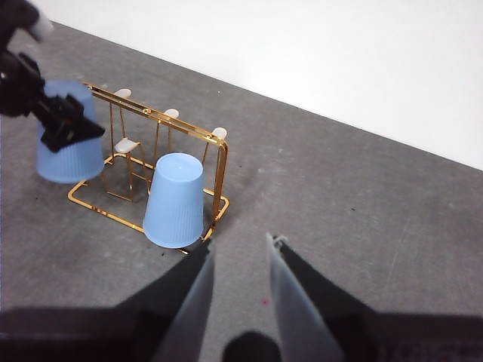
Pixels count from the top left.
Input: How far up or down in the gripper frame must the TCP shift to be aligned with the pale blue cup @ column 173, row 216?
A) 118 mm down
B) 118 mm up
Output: A
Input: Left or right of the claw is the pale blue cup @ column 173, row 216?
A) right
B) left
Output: B
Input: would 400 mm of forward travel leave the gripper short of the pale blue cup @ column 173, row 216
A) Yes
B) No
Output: B
